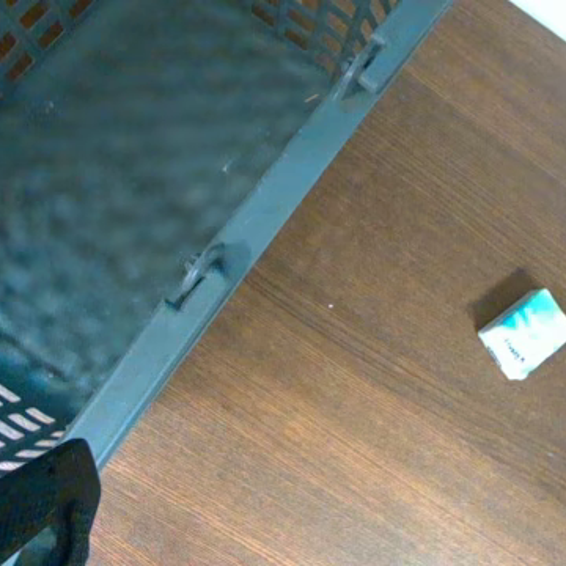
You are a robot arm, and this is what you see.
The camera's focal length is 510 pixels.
Q: Estimate how far the basket at pixel (74, 198) sits to the left or right of the gripper tips. I need it in cm.
A: 22.8 to the left
Q: What distance along the pointing axis separates the jaws from the basket at pixel (74, 198)? I need it in cm. Digits only.
A: 33.1
